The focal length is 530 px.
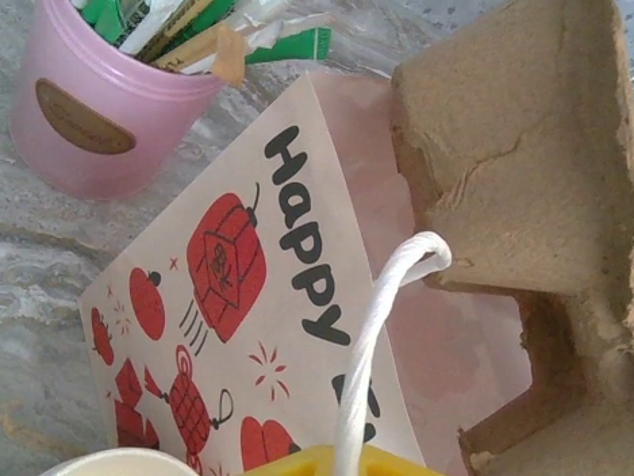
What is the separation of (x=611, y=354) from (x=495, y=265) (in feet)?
0.108

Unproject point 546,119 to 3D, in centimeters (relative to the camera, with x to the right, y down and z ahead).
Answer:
(5.1, -2.6, 11.8)

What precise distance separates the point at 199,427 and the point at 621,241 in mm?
192

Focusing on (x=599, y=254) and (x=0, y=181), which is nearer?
(x=599, y=254)

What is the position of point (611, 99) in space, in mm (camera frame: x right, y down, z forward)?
(60, -28, 108)

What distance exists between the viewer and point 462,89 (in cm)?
12.7

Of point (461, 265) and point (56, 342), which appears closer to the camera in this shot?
point (461, 265)

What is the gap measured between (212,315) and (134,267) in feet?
0.253

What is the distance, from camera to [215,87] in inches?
11.60

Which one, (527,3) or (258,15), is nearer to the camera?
(527,3)

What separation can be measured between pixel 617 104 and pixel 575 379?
0.064m

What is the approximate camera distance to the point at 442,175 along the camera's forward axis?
129 millimetres

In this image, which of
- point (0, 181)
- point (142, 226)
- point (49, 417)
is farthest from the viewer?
point (142, 226)

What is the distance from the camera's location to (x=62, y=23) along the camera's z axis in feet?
0.836

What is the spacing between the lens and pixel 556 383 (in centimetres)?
12.9

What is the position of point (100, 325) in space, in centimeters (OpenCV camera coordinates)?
(-13.1, 5.3, 32.1)

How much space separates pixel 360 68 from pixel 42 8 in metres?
0.397

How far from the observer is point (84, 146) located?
1.046ft

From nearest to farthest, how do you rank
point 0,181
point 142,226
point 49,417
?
1. point 49,417
2. point 0,181
3. point 142,226

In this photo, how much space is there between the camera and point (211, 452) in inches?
9.00

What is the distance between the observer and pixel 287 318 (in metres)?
0.180

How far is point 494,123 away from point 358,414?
83mm

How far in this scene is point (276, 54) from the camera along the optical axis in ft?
0.858
